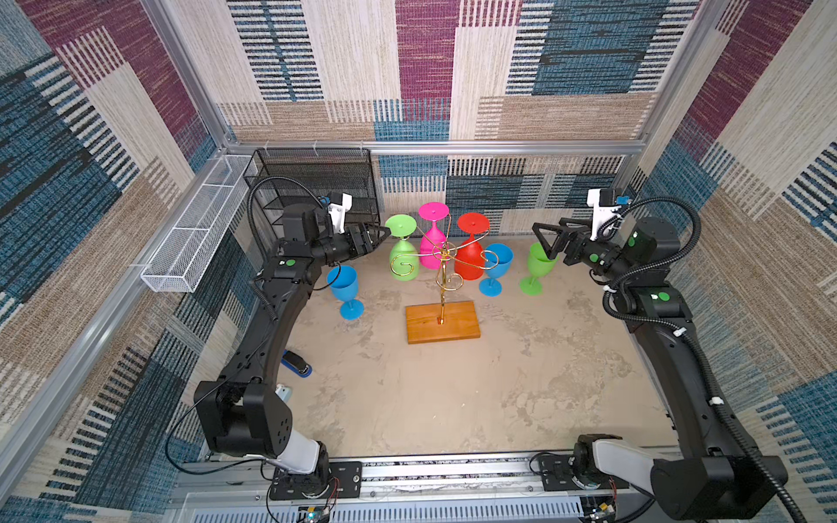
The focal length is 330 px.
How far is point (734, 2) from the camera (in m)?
0.693
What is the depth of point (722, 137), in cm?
71.5
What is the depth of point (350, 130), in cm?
93.2
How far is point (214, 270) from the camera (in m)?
0.909
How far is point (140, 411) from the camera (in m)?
0.668
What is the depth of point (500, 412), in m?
0.840
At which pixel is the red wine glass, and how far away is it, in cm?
(469, 258), 84.0 cm
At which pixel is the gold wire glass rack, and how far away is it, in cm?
(401, 263), 84.1 cm
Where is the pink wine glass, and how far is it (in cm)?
(434, 248), 76.8 cm
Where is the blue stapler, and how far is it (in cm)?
(299, 365), 87.5 cm
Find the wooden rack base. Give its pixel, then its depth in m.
(436, 321), 0.989 m
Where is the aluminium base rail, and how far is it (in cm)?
(453, 490), 73.8 cm
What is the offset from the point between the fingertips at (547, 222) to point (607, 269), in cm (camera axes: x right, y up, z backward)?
7.3, -9.8, 9.1
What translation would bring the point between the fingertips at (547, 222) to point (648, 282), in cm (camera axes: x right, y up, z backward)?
10.6, -11.8, 15.1
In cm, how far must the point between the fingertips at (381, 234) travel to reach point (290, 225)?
22.6
